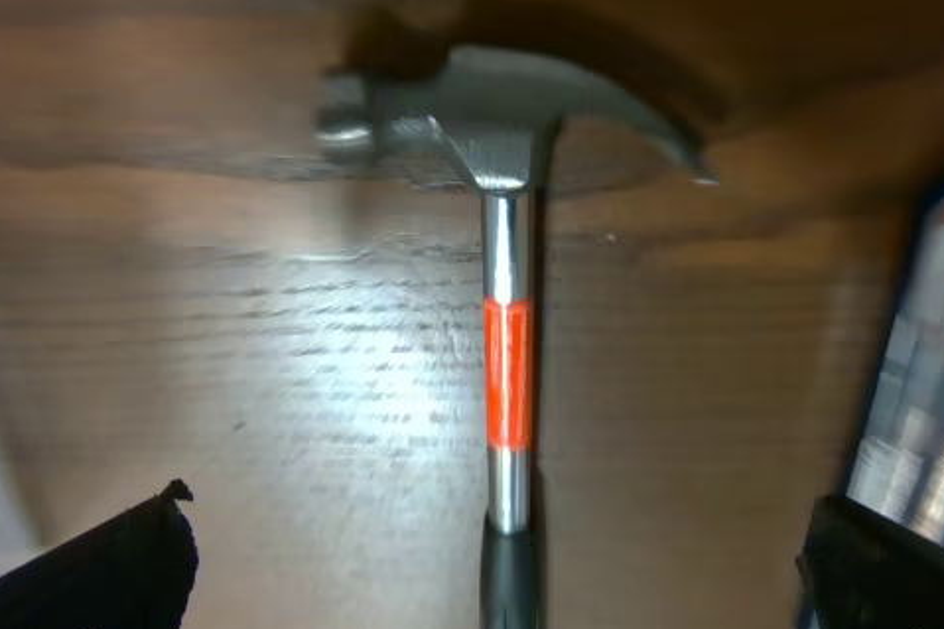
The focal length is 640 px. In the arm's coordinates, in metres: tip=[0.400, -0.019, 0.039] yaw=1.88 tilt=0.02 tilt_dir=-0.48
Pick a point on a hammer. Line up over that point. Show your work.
Hammer: pixel (499, 357)
Spot straight below the gripper: (496, 398)
Error right in the image ≈ 0.000 m
Error up in the image ≈ 0.010 m
Image right, in the arm's axes = (cos(yaw), sin(yaw)) = (cos(1.88), sin(1.88)) = (-0.304, 0.953)
Image up, in the arm's axes = (-sin(yaw), cos(yaw)) = (-0.953, -0.304)
Move = error right × image right + error up × image up = 0.000 × (-0.304, 0.953) + 0.010 × (-0.953, -0.304) = (-0.010, -0.003) m
New position = tip + move = (0.400, -0.019) + (-0.010, -0.003) = (0.390, -0.022) m
Length of the move = √((-0.010)² + (-0.003)²) = 0.010 m
Lined up already (within 0.02 m)? 0.010 < 0.02, so yes
